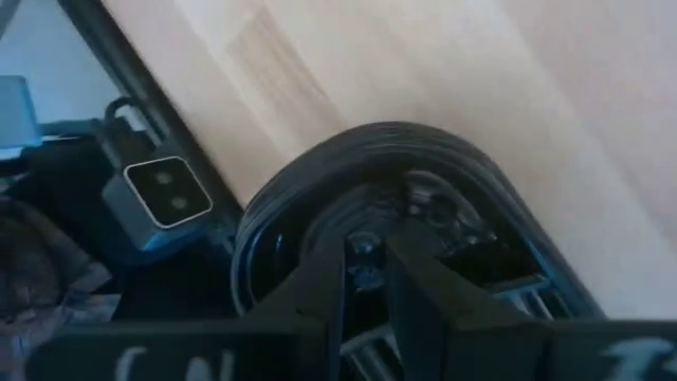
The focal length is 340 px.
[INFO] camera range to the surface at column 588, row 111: 16 centimetres
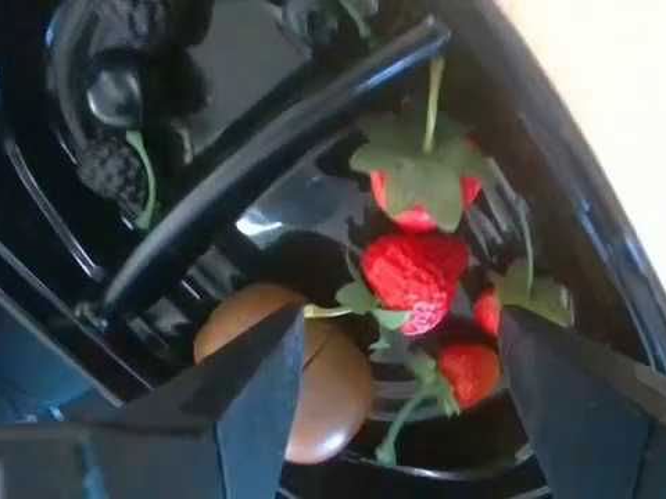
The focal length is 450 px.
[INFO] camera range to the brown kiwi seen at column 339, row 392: 14 centimetres
